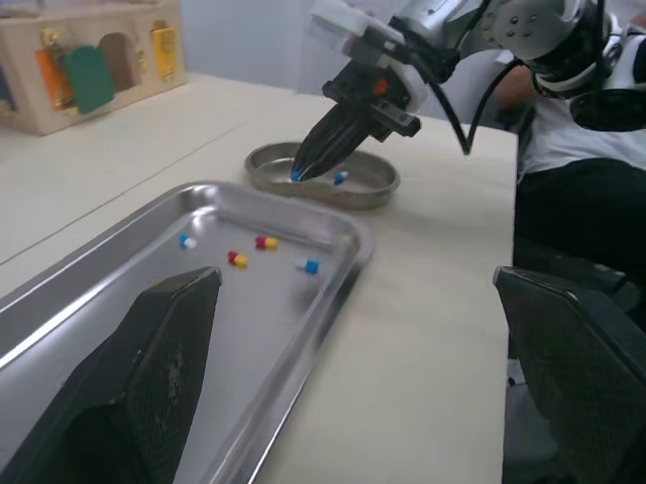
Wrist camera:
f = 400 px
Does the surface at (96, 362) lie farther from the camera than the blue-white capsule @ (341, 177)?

No

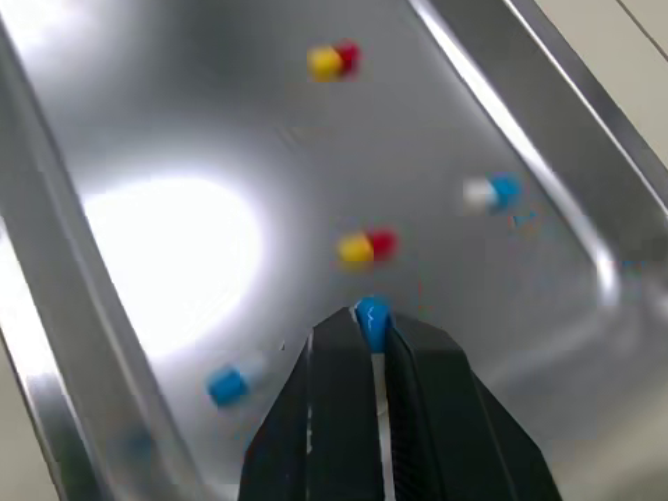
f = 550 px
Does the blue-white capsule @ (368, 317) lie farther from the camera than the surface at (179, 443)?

No

